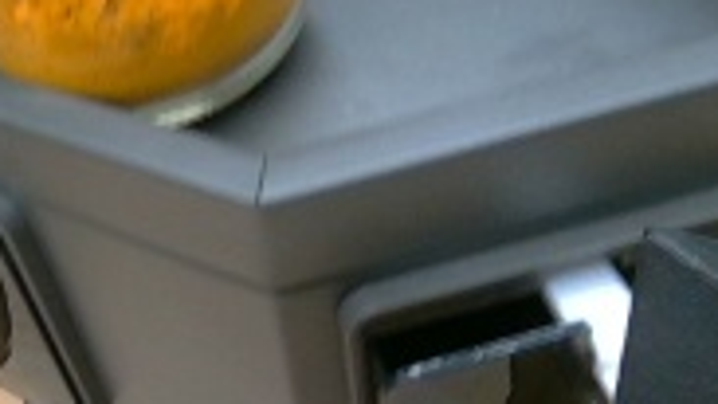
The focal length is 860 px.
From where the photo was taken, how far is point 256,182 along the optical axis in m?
0.112

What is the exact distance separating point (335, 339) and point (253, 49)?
0.056 metres

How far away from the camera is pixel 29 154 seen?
0.130 m

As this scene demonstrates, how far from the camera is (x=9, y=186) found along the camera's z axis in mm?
140

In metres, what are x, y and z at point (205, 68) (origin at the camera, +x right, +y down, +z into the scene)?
(-0.028, -0.024, 0.150)

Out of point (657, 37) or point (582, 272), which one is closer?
point (582, 272)

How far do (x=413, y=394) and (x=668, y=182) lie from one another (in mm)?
48

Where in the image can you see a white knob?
(582, 303)

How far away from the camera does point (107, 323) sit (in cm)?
15.4

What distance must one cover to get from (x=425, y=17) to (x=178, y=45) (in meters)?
0.057

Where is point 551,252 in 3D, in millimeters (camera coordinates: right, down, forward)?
(27, 7, 130)

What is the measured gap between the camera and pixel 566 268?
13.1 cm

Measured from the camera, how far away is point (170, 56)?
0.145 m

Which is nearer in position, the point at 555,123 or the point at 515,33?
the point at 555,123

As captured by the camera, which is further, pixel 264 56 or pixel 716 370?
pixel 264 56

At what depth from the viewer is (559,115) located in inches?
4.63

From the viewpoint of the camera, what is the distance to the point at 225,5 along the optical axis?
147mm

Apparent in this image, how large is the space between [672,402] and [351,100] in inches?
3.46
